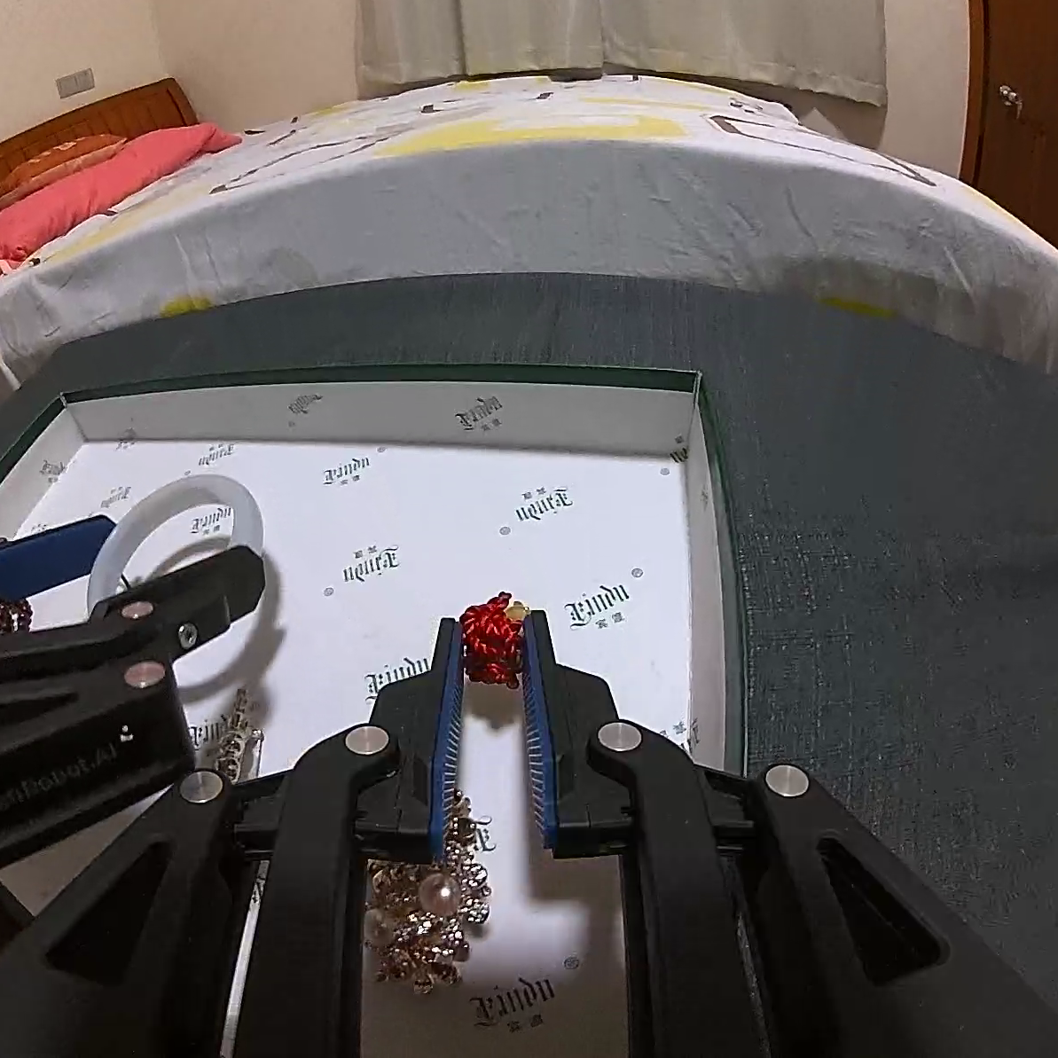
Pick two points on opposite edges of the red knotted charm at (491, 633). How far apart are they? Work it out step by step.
True span ~ 2.1 cm
Edges: (486, 684), (496, 595)
Span in pixels = sqrt((496 - 486)**2 + (684 - 595)**2) = 90 px
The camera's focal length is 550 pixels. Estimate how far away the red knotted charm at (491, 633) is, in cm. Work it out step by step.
Distance = focal length * true span / span in pixels = 550 * 2.1 / 90 = 12.8 cm
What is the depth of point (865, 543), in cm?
15.5
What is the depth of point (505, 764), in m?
0.12
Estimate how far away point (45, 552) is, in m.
0.13
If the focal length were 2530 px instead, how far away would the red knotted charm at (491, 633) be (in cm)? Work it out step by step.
Distance = focal length * true span / span in pixels = 2530 * 2.1 / 90 = 59.0 cm
